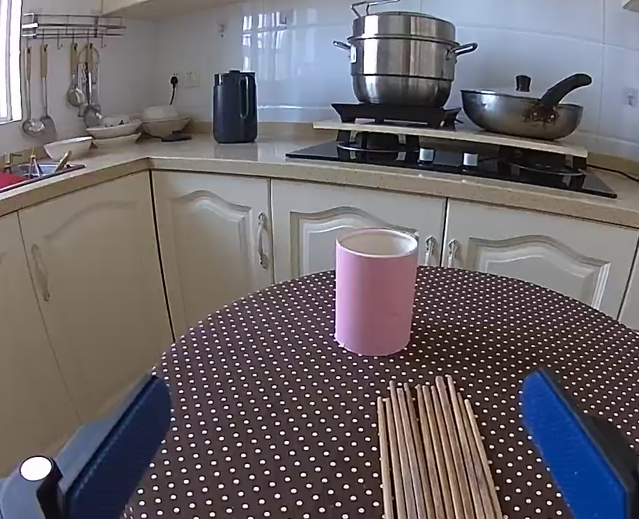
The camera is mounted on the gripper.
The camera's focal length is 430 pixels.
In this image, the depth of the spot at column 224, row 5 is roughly 1476 mm.
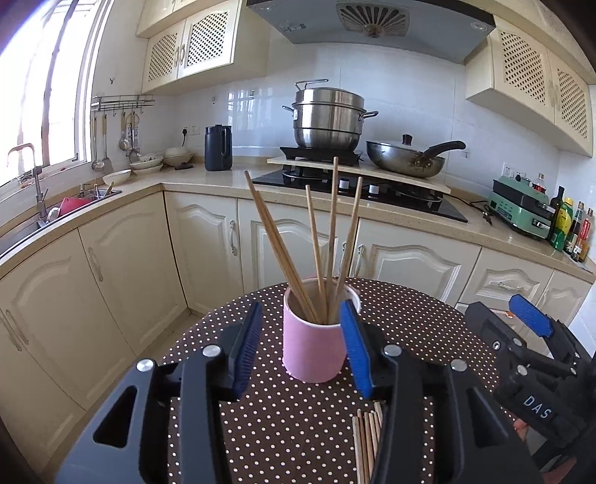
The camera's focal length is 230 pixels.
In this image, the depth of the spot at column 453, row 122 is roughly 833 mm.
